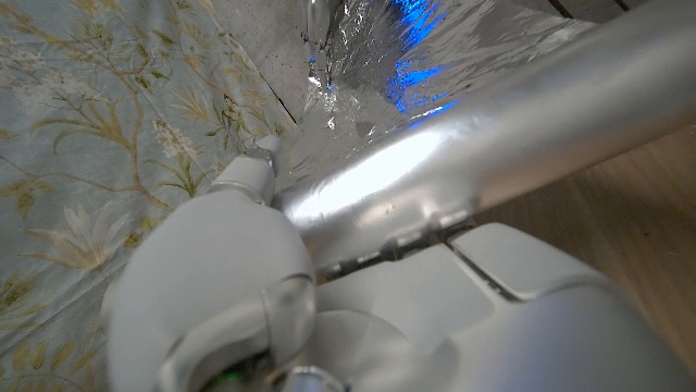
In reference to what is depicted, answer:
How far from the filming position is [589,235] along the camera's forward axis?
0.552ft

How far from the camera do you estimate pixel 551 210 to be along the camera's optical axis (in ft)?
0.67

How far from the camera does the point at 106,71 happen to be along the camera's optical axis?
0.48 meters

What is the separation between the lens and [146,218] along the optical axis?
45.7cm

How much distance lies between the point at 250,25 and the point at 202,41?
10.99 inches

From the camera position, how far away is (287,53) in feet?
3.09

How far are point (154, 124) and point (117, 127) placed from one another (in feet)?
0.23

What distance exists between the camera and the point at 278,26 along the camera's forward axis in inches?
35.46

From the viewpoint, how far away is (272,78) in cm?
100.5

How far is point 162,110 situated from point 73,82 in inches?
5.42

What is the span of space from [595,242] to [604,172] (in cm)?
8.0

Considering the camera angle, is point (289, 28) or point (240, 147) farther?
point (289, 28)

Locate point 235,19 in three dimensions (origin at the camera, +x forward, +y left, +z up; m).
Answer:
(0.946, 0.421, 0.658)

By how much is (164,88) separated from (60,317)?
45.9 cm

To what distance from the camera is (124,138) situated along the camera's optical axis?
1.530 ft

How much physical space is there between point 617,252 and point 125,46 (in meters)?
0.83

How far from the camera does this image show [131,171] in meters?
0.46

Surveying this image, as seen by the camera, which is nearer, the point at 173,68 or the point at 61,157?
the point at 61,157

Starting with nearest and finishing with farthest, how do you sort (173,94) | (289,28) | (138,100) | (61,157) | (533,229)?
(533,229) → (61,157) → (138,100) → (173,94) → (289,28)

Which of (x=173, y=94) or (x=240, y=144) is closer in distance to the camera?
(x=173, y=94)

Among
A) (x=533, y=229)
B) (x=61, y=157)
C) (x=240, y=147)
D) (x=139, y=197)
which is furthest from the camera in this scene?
(x=240, y=147)

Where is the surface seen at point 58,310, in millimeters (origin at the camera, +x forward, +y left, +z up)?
(345, 406, -142)

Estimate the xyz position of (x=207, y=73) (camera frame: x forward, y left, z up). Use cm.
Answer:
(70.1, 39.4, 34.2)
